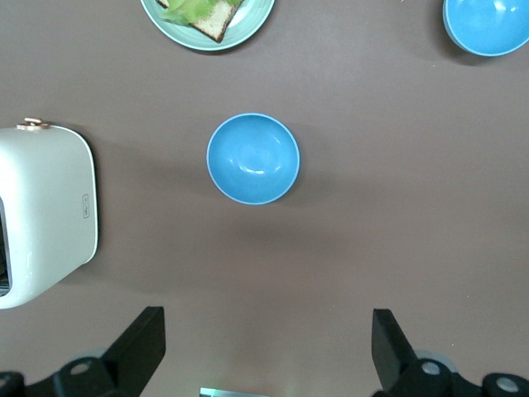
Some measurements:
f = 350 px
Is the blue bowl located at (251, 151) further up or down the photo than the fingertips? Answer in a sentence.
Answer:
The blue bowl located at (251, 151) is further up in the photo.
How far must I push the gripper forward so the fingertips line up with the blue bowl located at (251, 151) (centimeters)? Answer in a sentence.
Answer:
Ignoring sideways offset, the blue bowl located at (251, 151) is ahead of the fingertips along the gripper's axis by 40.0 centimeters.
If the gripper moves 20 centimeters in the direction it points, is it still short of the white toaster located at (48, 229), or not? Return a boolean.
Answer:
True
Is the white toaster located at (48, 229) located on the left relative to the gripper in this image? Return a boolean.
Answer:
True
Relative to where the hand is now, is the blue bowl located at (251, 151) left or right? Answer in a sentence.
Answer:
In the photo, the blue bowl located at (251, 151) is found to the left of the gripper.
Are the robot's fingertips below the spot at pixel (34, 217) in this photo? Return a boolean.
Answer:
True.
